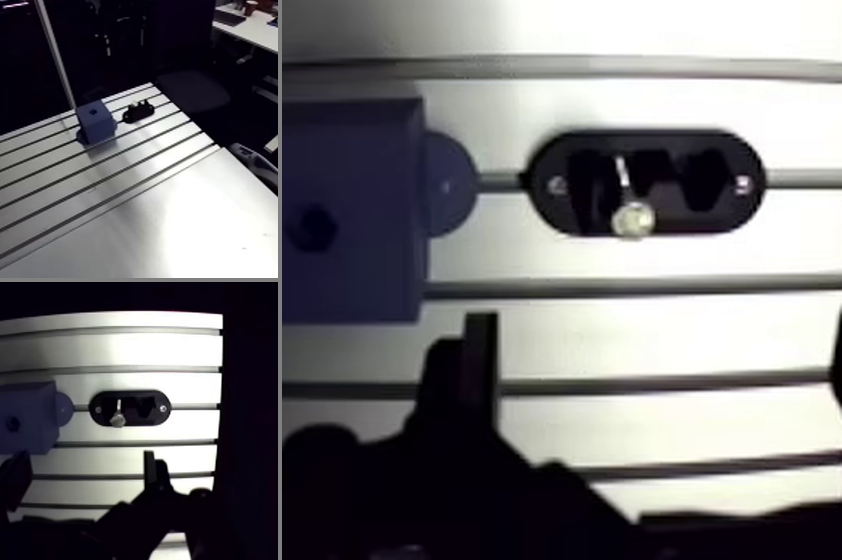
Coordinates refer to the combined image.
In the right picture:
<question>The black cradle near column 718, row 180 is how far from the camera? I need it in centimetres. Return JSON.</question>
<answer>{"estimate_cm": 33.4}</answer>
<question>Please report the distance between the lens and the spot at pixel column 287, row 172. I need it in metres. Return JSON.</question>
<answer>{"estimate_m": 0.284}</answer>
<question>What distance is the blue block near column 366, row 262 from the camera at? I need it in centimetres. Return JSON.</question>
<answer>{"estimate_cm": 29.7}</answer>
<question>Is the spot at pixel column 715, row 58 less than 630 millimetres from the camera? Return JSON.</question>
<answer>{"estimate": true}</answer>
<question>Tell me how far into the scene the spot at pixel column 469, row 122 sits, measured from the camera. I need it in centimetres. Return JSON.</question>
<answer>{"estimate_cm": 35.3}</answer>
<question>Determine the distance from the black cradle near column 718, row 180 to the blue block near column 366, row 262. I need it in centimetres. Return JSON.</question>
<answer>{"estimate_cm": 14.2}</answer>
